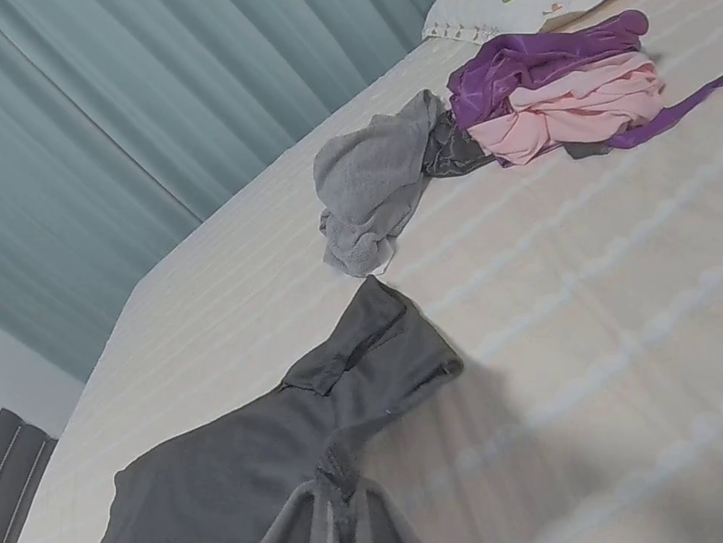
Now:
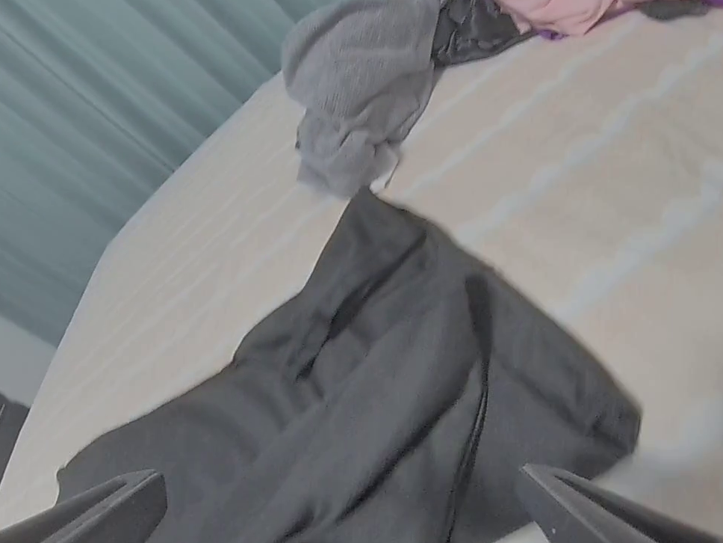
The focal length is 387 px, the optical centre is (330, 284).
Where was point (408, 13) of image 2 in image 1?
[405, 140]
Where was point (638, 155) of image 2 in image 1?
[531, 266]
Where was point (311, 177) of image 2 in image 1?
[333, 261]
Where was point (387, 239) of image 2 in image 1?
[382, 312]
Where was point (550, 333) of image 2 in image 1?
[464, 369]
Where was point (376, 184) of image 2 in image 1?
[377, 270]
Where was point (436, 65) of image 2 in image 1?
[425, 176]
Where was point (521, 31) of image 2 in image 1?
[485, 155]
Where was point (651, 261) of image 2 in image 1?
[522, 332]
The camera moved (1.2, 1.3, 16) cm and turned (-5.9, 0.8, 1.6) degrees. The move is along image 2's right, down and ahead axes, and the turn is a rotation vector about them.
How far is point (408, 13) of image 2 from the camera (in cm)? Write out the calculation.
Same point in image 1: (405, 140)
Lens distortion: too large to triangulate
Estimated depth ≈ 33.3 cm
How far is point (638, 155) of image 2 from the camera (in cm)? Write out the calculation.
Same point in image 1: (531, 266)
Lens distortion: too large to triangulate
Estimated depth ≈ 16.7 cm
